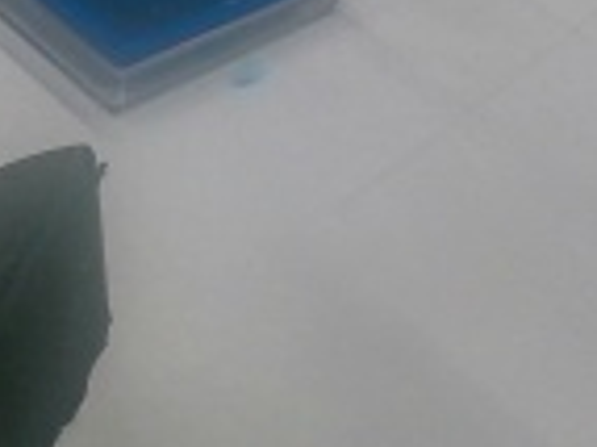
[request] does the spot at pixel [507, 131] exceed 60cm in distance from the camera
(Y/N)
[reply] N
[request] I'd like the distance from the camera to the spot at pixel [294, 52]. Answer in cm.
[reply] 25.3cm
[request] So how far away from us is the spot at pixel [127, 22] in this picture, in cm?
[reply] 22.2cm
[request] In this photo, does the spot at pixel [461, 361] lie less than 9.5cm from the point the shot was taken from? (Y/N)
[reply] N
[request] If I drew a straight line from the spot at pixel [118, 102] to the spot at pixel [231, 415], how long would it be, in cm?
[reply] 8.4cm
